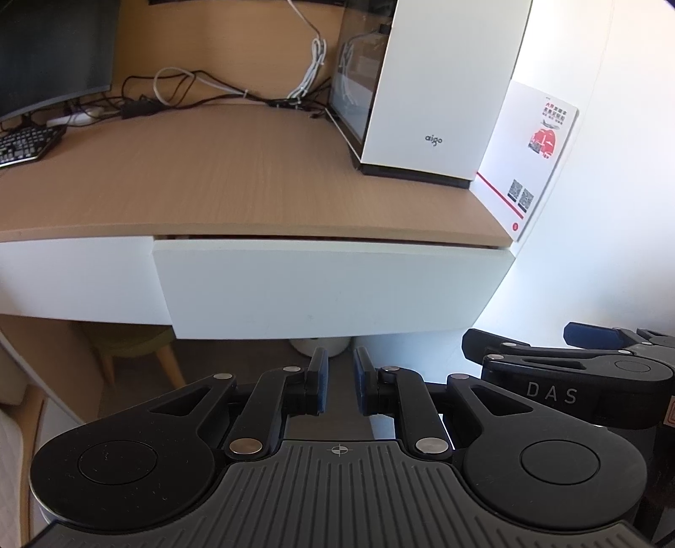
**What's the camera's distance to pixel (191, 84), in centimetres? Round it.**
The camera is 62 cm from pixel (191, 84).

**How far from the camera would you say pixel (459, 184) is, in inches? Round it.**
I'd estimate 20 in.

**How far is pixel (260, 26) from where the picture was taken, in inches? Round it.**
The camera is 22 in from pixel (260, 26).

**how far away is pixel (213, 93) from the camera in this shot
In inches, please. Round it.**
Looks like 25 in.

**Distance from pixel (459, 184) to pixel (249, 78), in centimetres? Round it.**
I'd say 58 cm.

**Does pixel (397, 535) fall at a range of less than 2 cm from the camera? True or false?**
false

